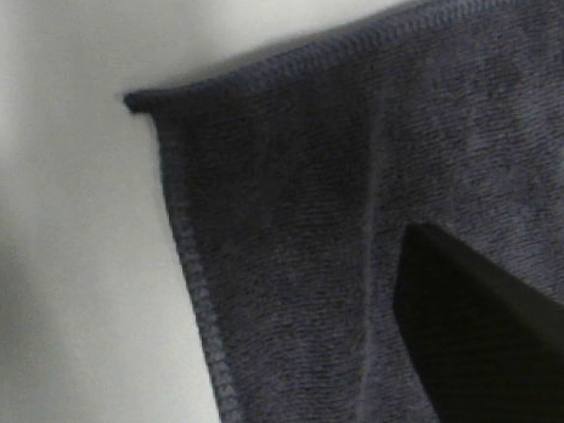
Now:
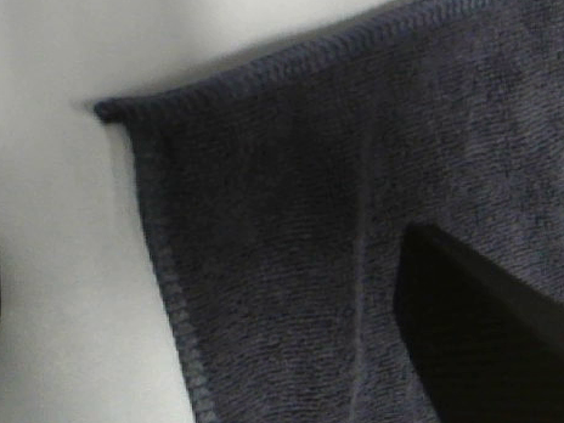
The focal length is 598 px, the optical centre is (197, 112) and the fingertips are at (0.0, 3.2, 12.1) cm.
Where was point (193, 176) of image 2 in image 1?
[214, 163]
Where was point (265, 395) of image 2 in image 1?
[280, 372]
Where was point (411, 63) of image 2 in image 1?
[415, 63]
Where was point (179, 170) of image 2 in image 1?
[201, 157]
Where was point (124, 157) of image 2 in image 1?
[150, 144]
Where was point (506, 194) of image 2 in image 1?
[507, 187]
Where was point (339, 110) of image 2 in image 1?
[349, 104]
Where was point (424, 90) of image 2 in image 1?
[429, 88]
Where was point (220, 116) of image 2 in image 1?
[239, 107]
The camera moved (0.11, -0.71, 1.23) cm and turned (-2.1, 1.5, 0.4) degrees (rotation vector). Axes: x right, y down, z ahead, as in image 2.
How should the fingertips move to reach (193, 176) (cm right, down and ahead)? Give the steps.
Same point in image 1: (214, 163)
Lens distortion: small
Corrected for the turn = (214, 163) rotated by (2.1, -1.5, -0.4) degrees = (199, 141)
Disparity in y = 141 − 176 = -35 px
Pixels from centre = 141 − 112 = 29 px
Depth = (focal length × move down − pixels from centre × move ahead) ÷ disparity = (598 × (-0.71) − 29 × 1.23) ÷ (-35) = (-424.58 − 35.67) ÷ (-35) = -460.25 ÷ (-35) = 13.2 cm
Right of the camera = (x − centre x) × depth ÷ focal length = (193 − 197) × 13.2 ÷ 598 = -0.1 cm
Down from the camera = (y − centre y) × depth ÷ focal length = (176 − 112) × 13.2 ÷ 598 = 1.4 cm
Offset = (right, down, depth) − fingertips = (-0.1, 1.4, 13.2) − (0.0, 3.2, 12.1) = (-0.1, -1.8, 1.1) cm
If I closed now, would that point be between the fingertips? no
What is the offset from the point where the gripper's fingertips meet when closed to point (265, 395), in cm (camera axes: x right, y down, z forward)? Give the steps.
Same point in image 1: (280, 372)
Lens distortion: small
Corrected for the turn = (280, 372) rotated by (2.1, -1.5, -0.4) degrees = (265, 345)
Disparity in y = 345 − 395 = -50 px
Pixels from centre = 345 − 112 = 233 px
Depth = (focal length × move down − pixels from centre × move ahead) ÷ disparity = (598 × (-0.71) − 233 × 1.23) ÷ (-50) = (-424.58 − 286.59) ÷ (-50) = -711.17 ÷ (-50) = 14.2 cm
Right of the camera = (x − centre x) × depth ÷ focal length = (265 − 197) × 14.2 ÷ 598 = 1.6 cm
Down from the camera = (y − centre y) × depth ÷ focal length = (395 − 112) × 14.2 ÷ 598 = 6.7 cm
Offset = (right, down, depth) − fingertips = (1.6, 6.7, 14.2) − (0.0, 3.2, 12.1) = (1.6, 3.5, 2.1) cm
If I closed now, would that point be between the fingertips? no
